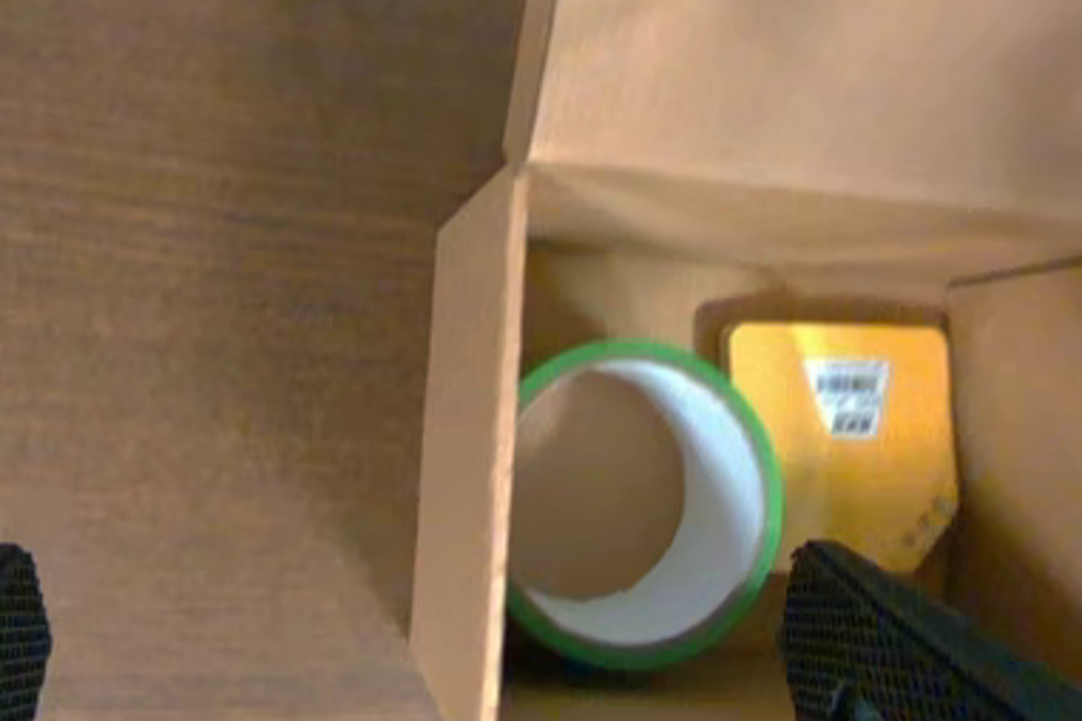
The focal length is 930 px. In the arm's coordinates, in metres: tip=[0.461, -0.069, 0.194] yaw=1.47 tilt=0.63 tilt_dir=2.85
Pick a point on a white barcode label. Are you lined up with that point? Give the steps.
White barcode label: at (850, 381)
Going straight down, the gripper lands at: (332, 473)
Offset right in the image ≈ 0.170 m
Offset up in the image ≈ 0.030 m
Image right, in the arm's axes = (cos(yaw), sin(yaw)) = (cos(1.47), sin(1.47)) = (0.101, 0.995)
Image up, in the arm's axes = (-sin(yaw), cos(yaw)) = (-0.995, 0.101)
Move = offset right × image right + offset up × image up = 0.170 × (0.101, 0.995) + 0.030 × (-0.995, 0.101) = (-0.013, 0.172) m
New position = tip + move = (0.461, -0.069) + (-0.013, 0.172) = (0.448, 0.103) m
Distance to move = √((-0.013)² + 0.172²) = 0.172 m
Lined up (within 0.02 m)? 0.172 ≥ 0.02, so no
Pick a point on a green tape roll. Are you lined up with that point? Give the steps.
Green tape roll: at (634, 631)
Going straight down, the gripper lands at: (332, 473)
Offset right in the image ≈ 0.084 m
Offset up in the image ≈ -0.042 m
Image right, in the arm's axes = (cos(yaw), sin(yaw)) = (cos(1.47), sin(1.47)) = (0.101, 0.995)
Image up, in the arm's axes = (-sin(yaw), cos(yaw)) = (-0.995, 0.101)
Move = offset right × image right + offset up × image up = 0.084 × (0.101, 0.995) + (-0.042) × (-0.995, 0.101) = (0.050, 0.079) m
New position = tip + move = (0.461, -0.069) + (0.050, 0.079) = (0.511, 0.010) m
Distance to move = √(0.050² + 0.079²) = 0.093 m
Lined up (within 0.02 m)? 0.093 ≥ 0.02, so no
